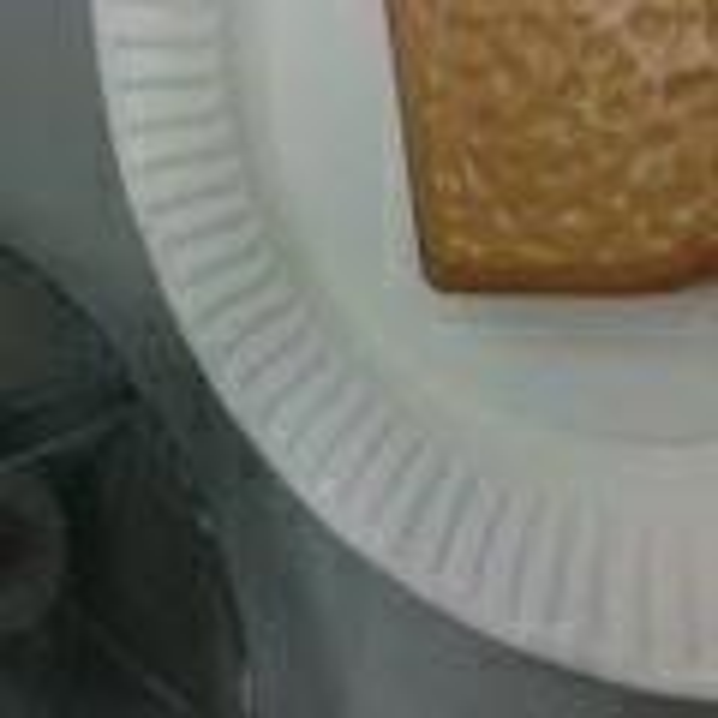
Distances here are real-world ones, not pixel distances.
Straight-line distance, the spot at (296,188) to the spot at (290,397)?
Roughly 4.7cm.
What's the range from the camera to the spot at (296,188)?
Roughly 20.2cm.
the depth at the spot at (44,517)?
Roughly 29.9cm.
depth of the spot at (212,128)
Roughly 20.3cm.
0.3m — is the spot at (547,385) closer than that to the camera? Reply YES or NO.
YES.
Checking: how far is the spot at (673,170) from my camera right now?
Roughly 13.9cm.
